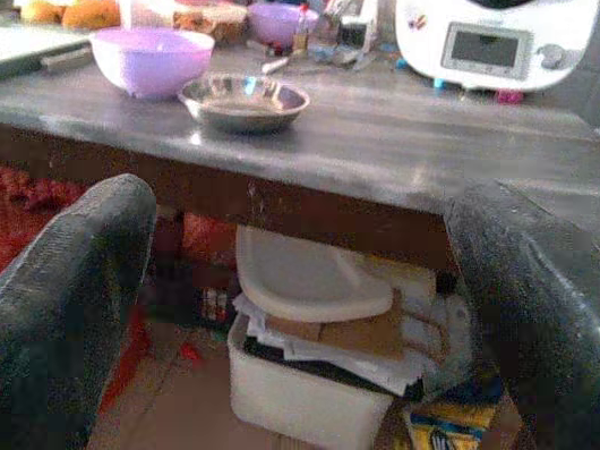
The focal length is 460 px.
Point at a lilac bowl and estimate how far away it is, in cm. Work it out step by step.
Pixel: (153, 60)
Endpoints: (95, 62), (210, 62)
Span in the image = 210 − 95 = 115 px
Actual span ≈ 12.7 cm
Distance = focal length × actual span ÷ span in the image = 460 × 12.7 ÷ 115 = 50.8 cm
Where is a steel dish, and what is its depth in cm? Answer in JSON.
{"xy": [245, 102], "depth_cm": 51.5}
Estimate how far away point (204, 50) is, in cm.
51.0
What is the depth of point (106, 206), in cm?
8.0
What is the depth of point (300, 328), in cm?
83.9
